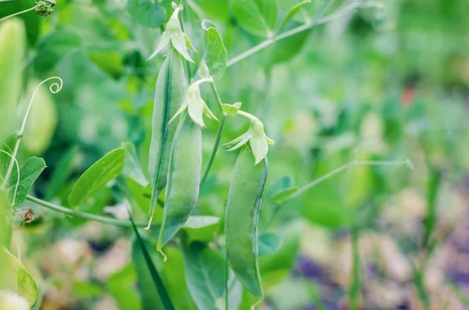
In this picture, how far from the camera is the green leaf at column 214, row 50?

27.5 centimetres

How far is it from the green pea pod at column 161, row 120 over to the point at column 253, row 153?

3.5 centimetres

does the camera sit more than 17 centimetres from the green pea pod at column 161, row 120
Write 1 for yes and 0 for no.

1

What's the z-distance of the point at column 252, row 9 from the camera?

32.0 centimetres

Tell me the distance between the camera and the point at column 253, row 153.

25.2 centimetres

Kindly provide the distance between the green leaf at column 214, row 50 and the point at column 160, row 132.

4.4 centimetres

The point at column 170, row 89 is less than 10 centimetres from camera, true? Write 1 for yes and 0 for no.

0

